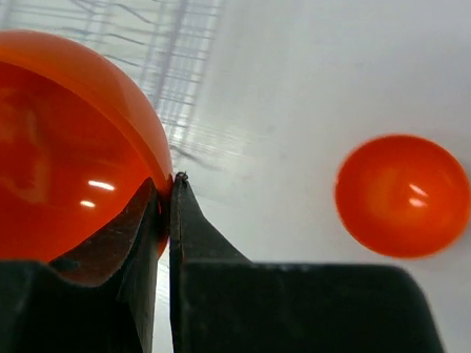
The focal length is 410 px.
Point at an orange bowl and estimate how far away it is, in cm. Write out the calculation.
Location: (403, 191)
Opposite edges: (359, 240), (447, 152)
Span in pixels = √((447 - 359)² + (240 - 152)²) = 124 px
Actual span ≈ 11.2 cm
Depth = focal length · actual span / span in pixels = 410 · 11.2 / 124 = 37.0 cm
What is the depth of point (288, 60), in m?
0.488
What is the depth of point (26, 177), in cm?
18.9
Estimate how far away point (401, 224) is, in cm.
38.9
